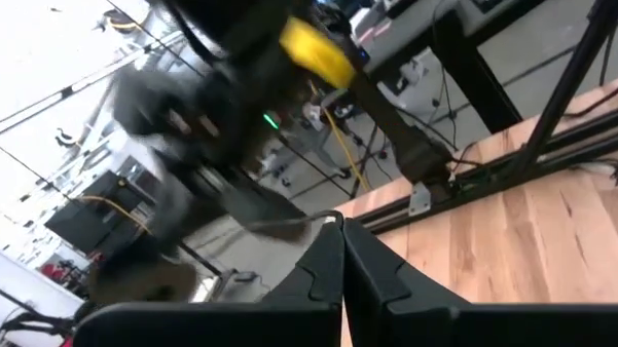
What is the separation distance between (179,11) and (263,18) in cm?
5.1

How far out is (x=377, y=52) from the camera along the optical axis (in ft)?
3.250

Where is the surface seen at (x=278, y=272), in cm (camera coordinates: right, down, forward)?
(-24.4, 78.2, 262.3)

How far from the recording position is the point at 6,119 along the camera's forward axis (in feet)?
10.113

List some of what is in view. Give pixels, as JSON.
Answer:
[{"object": "cord", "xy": [310, 220]}]

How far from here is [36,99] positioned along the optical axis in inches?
127.78

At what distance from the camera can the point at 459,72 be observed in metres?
0.906

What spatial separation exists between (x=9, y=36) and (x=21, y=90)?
574 millimetres

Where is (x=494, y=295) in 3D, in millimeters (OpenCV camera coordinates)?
(259, 170, 456)

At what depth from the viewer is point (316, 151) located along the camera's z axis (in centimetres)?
300.6

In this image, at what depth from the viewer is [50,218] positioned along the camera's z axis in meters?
2.283

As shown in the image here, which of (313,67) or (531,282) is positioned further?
(531,282)

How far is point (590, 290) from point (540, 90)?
2.009 meters

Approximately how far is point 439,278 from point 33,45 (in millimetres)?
3899

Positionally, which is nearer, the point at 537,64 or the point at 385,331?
the point at 385,331

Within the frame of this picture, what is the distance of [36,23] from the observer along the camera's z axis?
290.6cm

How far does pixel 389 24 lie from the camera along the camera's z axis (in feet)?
3.927

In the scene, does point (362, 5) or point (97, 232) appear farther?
point (97, 232)
